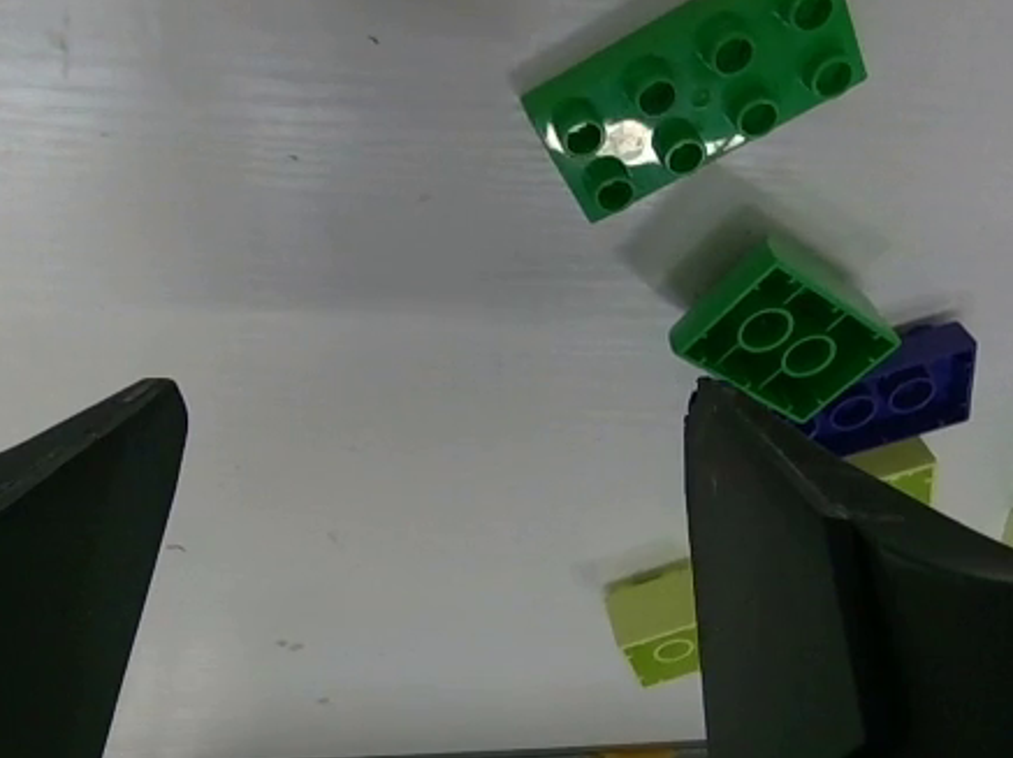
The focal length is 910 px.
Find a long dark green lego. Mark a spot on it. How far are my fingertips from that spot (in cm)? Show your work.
Where the fingertips would meet: at (400, 405), depth ≈ 14.9 cm
Long dark green lego: at (759, 49), depth ≈ 17.5 cm
Ahead = object depth - fingertip depth = 17.5 - 14.9 = 2.6 cm
Right of the fingertips ≈ 6.8 cm
Down from the fingertips ≈ -6.5 cm
Distance = √(ahead² + right² + down²) = √(2.6² + 6.8² + (-6.5)²) = 9.8 cm
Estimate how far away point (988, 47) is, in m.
0.192
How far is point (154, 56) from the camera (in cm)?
17.2
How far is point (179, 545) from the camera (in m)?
0.264
